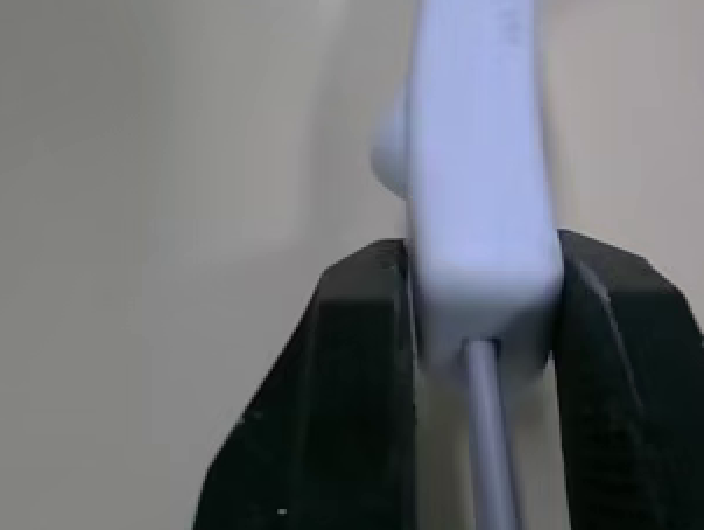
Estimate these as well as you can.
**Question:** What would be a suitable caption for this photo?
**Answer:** A black gripper holds a white, box-shaped object with a cable coming out of its end.

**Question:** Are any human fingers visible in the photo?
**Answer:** No, none are visible

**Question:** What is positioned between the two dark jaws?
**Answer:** A white box-shaped object with a cable

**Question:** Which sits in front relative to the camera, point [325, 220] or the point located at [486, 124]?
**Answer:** The point located at [486, 124]

